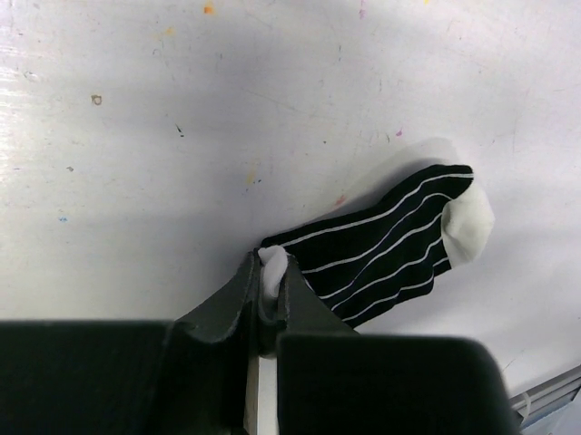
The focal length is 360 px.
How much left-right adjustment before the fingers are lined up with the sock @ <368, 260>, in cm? right by 4.5 cm
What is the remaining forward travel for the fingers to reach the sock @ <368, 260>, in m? roughly 0.017 m
